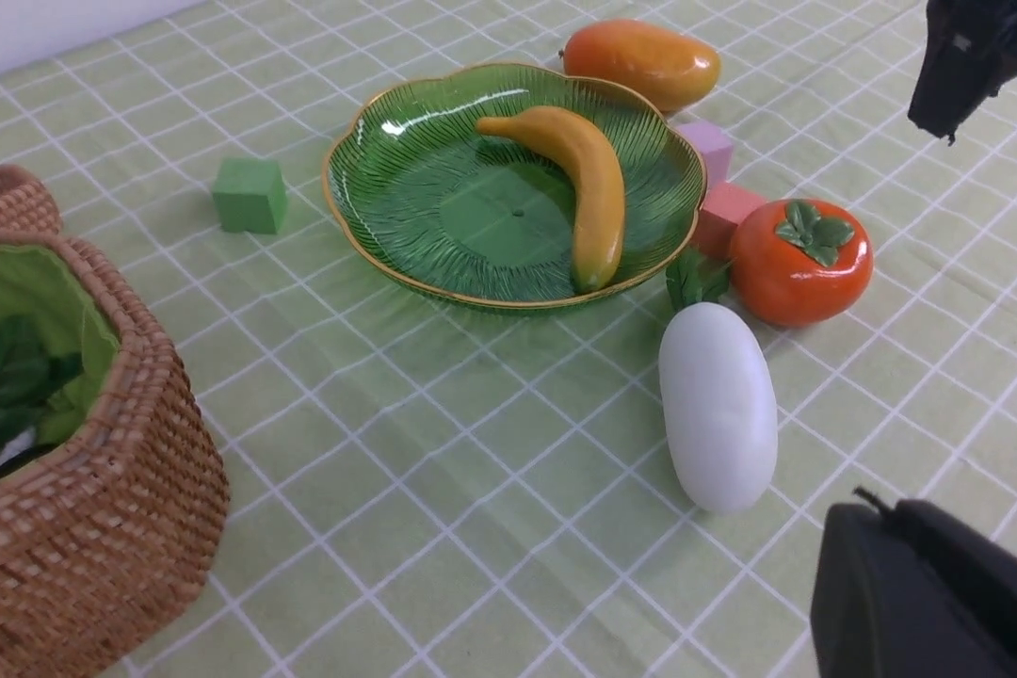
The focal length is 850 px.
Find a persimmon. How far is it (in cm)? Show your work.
Position in the image: (801, 241)
Opposite edges: (732, 263), (873, 263)
Size in the image = 873 - 732 = 141 px
Real size ≈ 8.1 cm
Depth = focal length * real size / size in the image = 850 * 8.1 / 141 = 48.8 cm
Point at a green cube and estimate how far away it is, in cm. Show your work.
Position in the image: (249, 185)
Opposite edges: (213, 193), (286, 197)
Size in the image = sqrt((286 - 213)^2 + (197 - 193)^2) = 73 px
Real size ≈ 4.8 cm
Depth = focal length * real size / size in the image = 850 * 4.8 / 73 = 55.9 cm
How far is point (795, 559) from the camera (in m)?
0.441
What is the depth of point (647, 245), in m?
0.570
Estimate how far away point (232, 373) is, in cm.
50.0
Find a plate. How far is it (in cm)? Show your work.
Position in the image: (450, 201)
Opposite edges: (330, 149), (693, 227)
Size in the image = sqrt((693 - 330)^2 + (227 - 149)^2) = 371 px
Real size ≈ 25.3 cm
Depth = focal length * real size / size in the image = 850 * 25.3 / 371 = 58.0 cm
